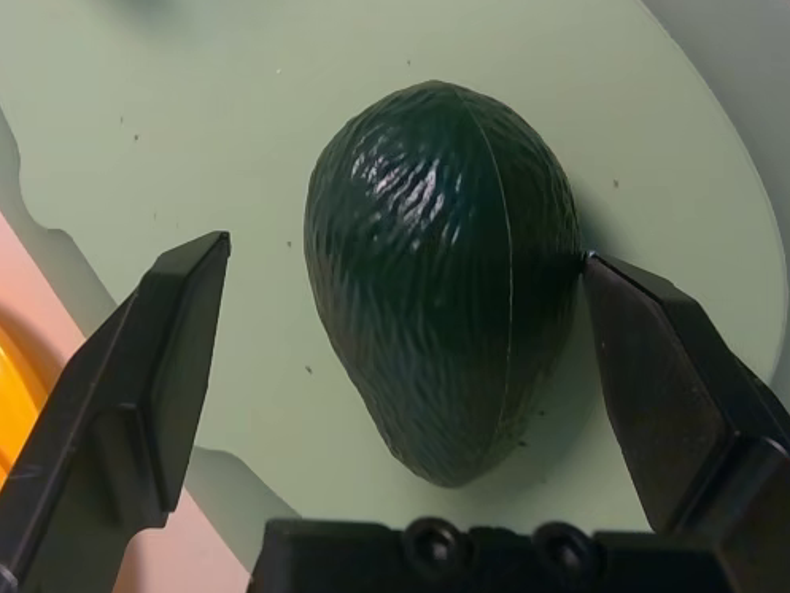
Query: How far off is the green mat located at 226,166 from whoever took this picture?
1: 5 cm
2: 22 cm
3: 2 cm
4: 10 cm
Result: 2
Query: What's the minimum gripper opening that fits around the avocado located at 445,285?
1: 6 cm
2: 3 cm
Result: 1
